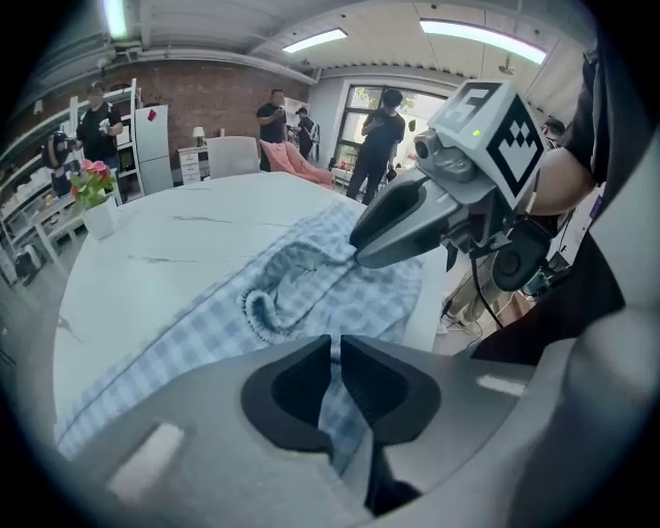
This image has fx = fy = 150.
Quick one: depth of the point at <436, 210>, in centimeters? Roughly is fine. ~10 cm.
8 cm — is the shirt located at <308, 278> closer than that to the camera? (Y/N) N.
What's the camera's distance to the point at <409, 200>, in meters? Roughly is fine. ~0.15 m.
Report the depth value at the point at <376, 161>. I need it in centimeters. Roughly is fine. ~171 cm.
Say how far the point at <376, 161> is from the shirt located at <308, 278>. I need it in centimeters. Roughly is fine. ~204 cm.
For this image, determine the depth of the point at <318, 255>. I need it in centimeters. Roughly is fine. ~20 cm.
